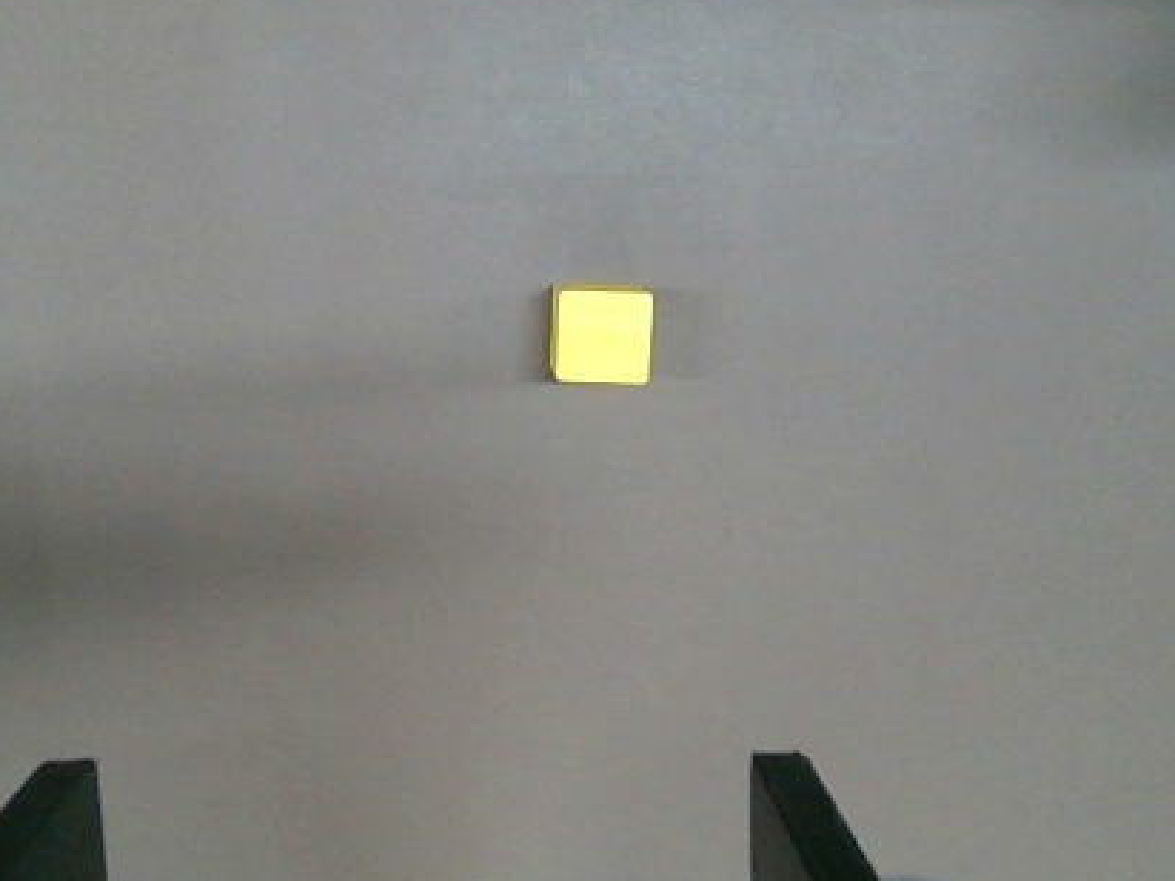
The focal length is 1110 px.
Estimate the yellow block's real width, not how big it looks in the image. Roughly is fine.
~5cm

